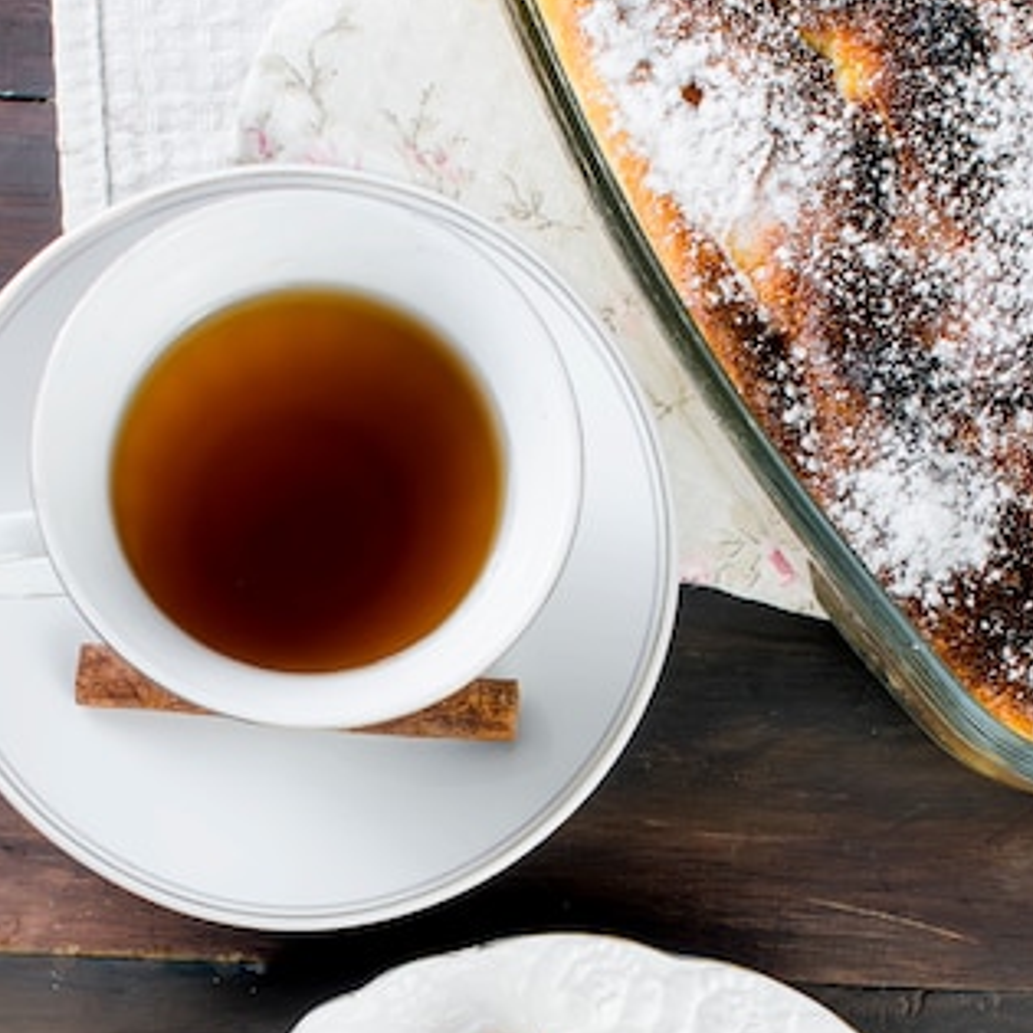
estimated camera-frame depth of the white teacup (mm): 551
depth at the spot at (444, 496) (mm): 570
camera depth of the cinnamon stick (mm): 578
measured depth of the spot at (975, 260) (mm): 567
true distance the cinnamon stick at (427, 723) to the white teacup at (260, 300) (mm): 87
